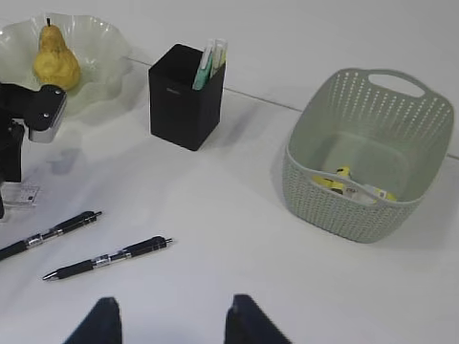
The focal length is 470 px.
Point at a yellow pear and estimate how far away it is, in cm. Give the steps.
Position in the image: (55, 64)
Edges: (34, 68), (68, 48)
Apparent span = sqrt((68 - 34)^2 + (68 - 48)^2) = 39 px
True span ≈ 5.8 cm
Distance from the camera = focal length * true span / apparent span = 470 * 5.8 / 39 = 69.9 cm
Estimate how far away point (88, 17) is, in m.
0.754
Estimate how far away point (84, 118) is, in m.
0.681
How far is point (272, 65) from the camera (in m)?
0.761
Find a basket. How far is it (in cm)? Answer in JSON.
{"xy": [372, 129], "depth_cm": 63.6}
